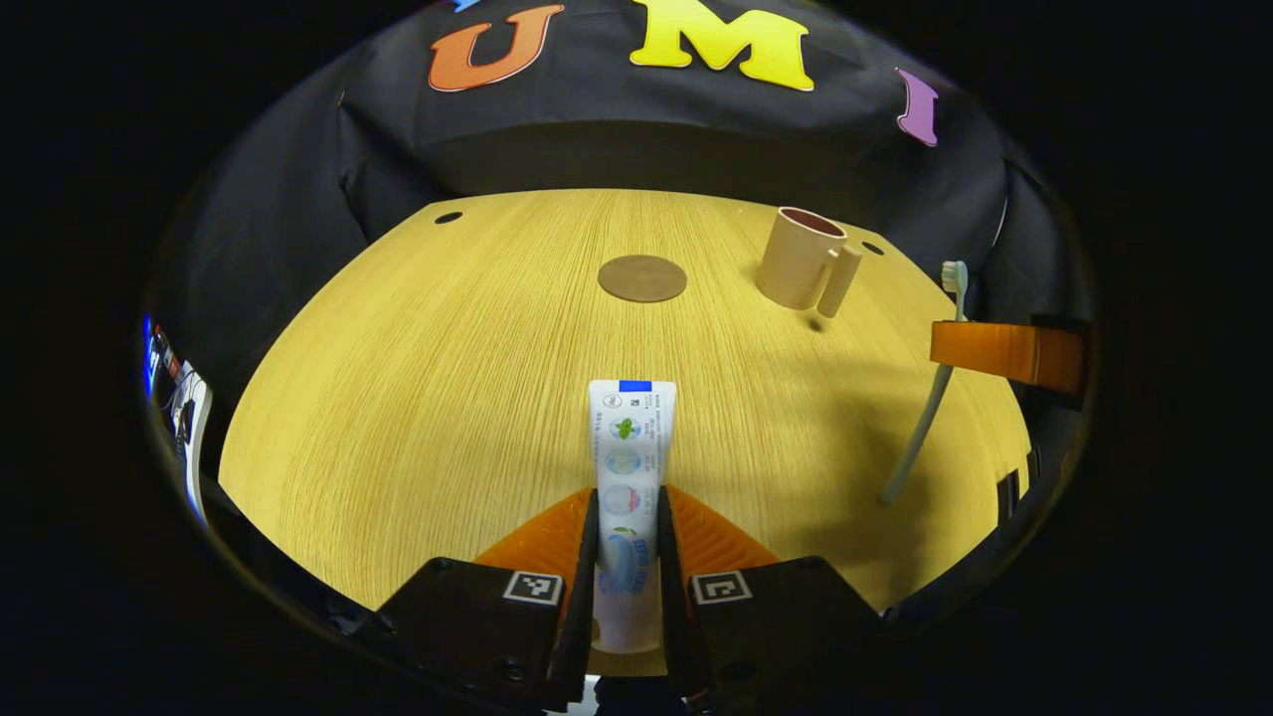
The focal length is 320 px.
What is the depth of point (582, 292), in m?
0.285
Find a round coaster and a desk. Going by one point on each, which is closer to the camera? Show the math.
Round coaster: at (642, 276), depth ≈ 30.4 cm
Desk: at (418, 398), depth ≈ 19.8 cm
Compare the depths: 19.8 < 30.4
Closer to the camera: desk
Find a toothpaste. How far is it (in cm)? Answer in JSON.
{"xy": [631, 467], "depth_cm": 12.8}
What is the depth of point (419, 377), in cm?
21.0
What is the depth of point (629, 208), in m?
0.444
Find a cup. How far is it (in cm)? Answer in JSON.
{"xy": [802, 259], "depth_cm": 24.2}
